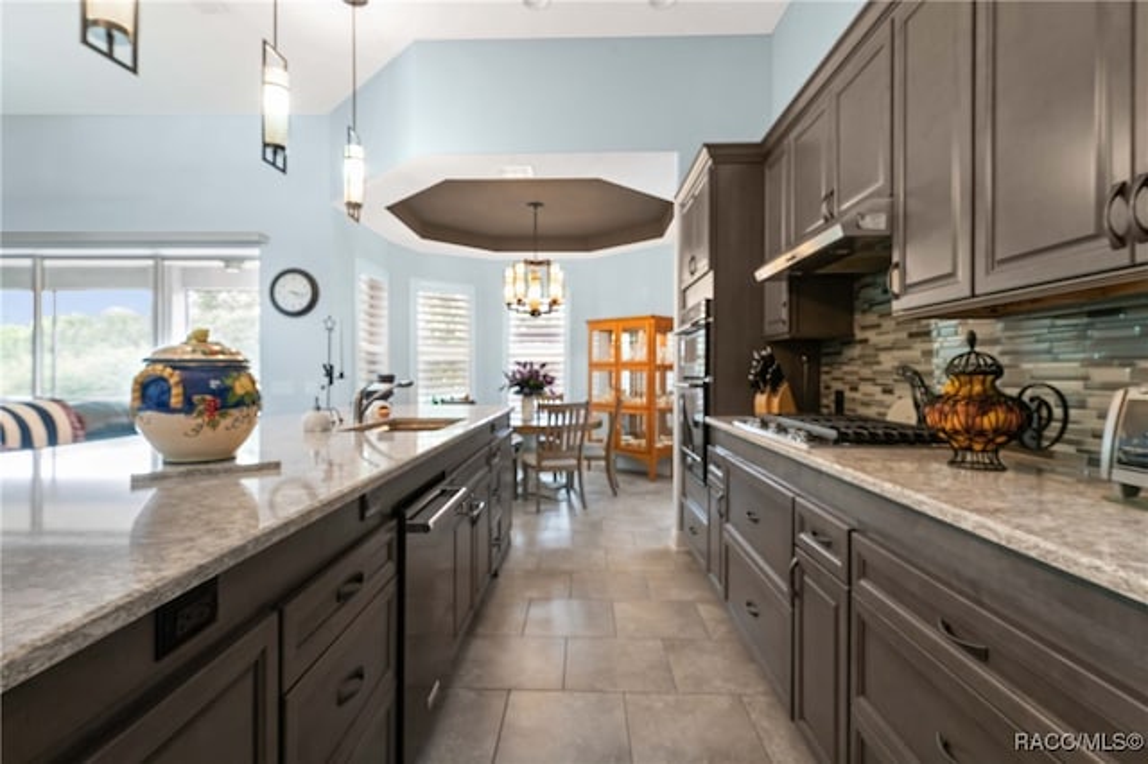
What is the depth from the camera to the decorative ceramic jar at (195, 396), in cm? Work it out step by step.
Edge pixels: (195, 328), (195, 464)
Physical size parallel to the image plane ≈ 28.3 cm
Size in the image = 464 − 328 = 136 px
Focal length ≈ 520 px
Depth = focal length × physical size / size in the image = 520 × 28.3 / 136 = 108.2 cm
